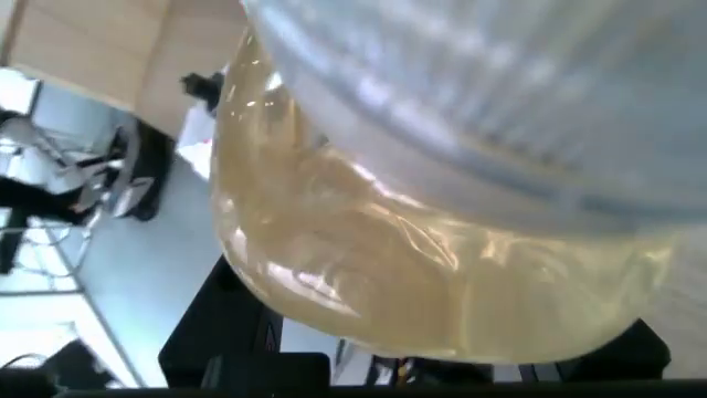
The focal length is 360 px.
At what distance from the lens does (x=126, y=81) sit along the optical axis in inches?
35.55

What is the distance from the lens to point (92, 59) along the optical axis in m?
0.842

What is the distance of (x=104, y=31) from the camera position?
839mm

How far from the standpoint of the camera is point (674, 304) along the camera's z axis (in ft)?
0.875

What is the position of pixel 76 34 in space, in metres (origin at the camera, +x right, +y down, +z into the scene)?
(-0.625, -0.369, 0.809)

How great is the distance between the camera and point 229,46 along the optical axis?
2.456 feet

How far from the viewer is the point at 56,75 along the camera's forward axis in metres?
0.813

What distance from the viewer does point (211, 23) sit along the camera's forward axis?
828 mm

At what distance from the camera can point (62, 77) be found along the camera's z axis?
32.29 inches

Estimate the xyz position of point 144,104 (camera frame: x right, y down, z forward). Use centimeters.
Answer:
(-55.4, -24.9, 95.2)

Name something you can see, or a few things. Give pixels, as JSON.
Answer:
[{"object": "bottle", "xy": [443, 254]}]
